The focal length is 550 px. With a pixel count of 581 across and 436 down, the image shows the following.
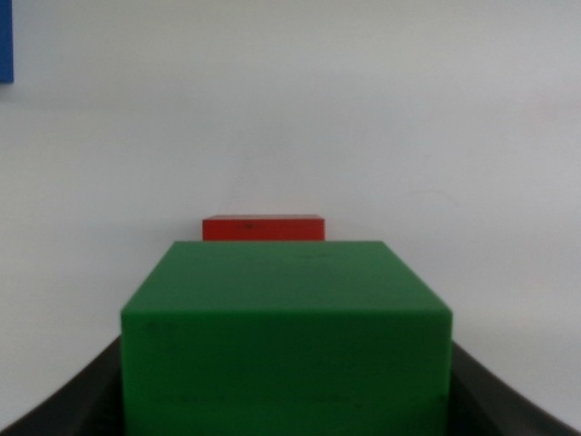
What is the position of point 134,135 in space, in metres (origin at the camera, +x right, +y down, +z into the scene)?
(-0.072, -0.039, 0.251)

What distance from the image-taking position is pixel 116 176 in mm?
251

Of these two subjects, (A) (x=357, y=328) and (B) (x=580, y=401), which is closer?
(A) (x=357, y=328)

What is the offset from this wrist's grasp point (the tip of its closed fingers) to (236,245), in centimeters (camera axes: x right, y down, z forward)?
(-1.3, -2.5, 2.5)

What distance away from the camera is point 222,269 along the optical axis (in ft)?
0.371

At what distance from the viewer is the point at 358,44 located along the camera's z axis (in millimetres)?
258

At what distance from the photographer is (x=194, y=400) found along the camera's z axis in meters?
0.084

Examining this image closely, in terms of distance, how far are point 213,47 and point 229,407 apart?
0.664 ft

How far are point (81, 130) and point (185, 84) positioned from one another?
0.173ft

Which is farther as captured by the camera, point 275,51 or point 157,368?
point 275,51

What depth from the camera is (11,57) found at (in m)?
0.245

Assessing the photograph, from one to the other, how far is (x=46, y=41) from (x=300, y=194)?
0.450ft

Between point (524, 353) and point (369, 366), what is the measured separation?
0.206 metres

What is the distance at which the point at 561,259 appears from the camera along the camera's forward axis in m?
0.266

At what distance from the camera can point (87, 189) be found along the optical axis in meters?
0.250

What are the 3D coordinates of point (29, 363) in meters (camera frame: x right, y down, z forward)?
(-0.122, 0.068, 0.249)

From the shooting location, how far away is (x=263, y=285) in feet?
0.329

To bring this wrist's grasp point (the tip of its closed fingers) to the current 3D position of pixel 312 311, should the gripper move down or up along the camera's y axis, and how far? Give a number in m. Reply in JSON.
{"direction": "up", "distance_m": 0.018}

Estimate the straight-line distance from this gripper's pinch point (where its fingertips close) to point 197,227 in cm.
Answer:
14.4

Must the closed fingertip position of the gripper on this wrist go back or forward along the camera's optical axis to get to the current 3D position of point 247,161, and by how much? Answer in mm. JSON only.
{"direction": "forward", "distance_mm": 136}

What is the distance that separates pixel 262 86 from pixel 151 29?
57 millimetres

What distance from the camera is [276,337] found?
3.31 inches

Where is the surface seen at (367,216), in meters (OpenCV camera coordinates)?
(0.036, -0.001, 0.259)

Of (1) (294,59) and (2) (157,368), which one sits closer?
(2) (157,368)
